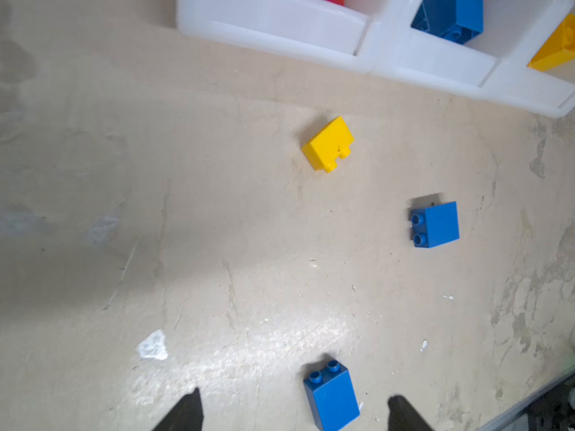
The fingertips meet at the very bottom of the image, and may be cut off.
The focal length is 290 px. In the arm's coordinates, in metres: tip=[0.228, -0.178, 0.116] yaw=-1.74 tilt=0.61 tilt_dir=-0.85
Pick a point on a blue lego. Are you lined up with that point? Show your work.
Blue lego: pixel (328, 384)
Going straight down, the gripper lands at: (227, 330)
Gap right in the image ≈ 0.070 m
Gap up in the image ≈ -0.041 m
Image right, in the arm's axes = (cos(yaw), sin(yaw)) = (cos(-1.74), sin(-1.74)) = (-0.168, -0.986)
Image up, in the arm's axes = (-sin(yaw), cos(yaw)) = (0.986, -0.168)
Move = gap right × image right + gap up × image up = 0.070 × (-0.168, -0.986) + (-0.041) × (0.986, -0.168) = (-0.052, -0.062) m
New position = tip + move = (0.228, -0.178) + (-0.052, -0.062) = (0.176, -0.240) m
Length of the move = √((-0.052)² + (-0.062)²) = 0.081 m
Lined up (within 0.02 m)? 0.081 ≥ 0.02, so no
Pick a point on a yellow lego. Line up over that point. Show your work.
Yellow lego: pixel (331, 143)
Going straight down, the gripper lands at: (227, 330)
Gap right in the image ≈ 0.067 m
Gap up in the image ≈ 0.117 m
Image right, in the arm's axes = (cos(yaw), sin(yaw)) = (cos(-1.74), sin(-1.74)) = (-0.168, -0.986)
Image up, in the arm's axes = (-sin(yaw), cos(yaw)) = (0.986, -0.168)
Move = gap right × image right + gap up × image up = 0.067 × (-0.168, -0.986) + 0.117 × (0.986, -0.168) = (0.104, -0.086) m
New position = tip + move = (0.228, -0.178) + (0.104, -0.086) = (0.332, -0.264) m
Length of the move = √(0.104² + (-0.086)²) = 0.135 m
Lined up before the move (within 0.02 m)? 0.135 ≥ 0.02, so no
